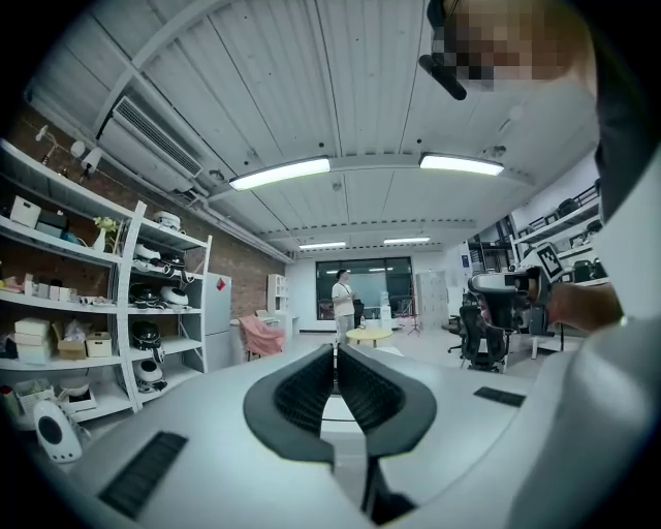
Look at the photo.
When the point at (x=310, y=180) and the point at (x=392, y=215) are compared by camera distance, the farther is the point at (x=392, y=215).
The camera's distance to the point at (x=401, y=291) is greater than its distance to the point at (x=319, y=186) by 2.89 m.
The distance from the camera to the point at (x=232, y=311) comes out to 2.98 m.
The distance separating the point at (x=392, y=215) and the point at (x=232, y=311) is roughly 4.14 m.
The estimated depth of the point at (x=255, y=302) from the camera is 3.87 m.
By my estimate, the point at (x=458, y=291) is 4.42 m from the camera.
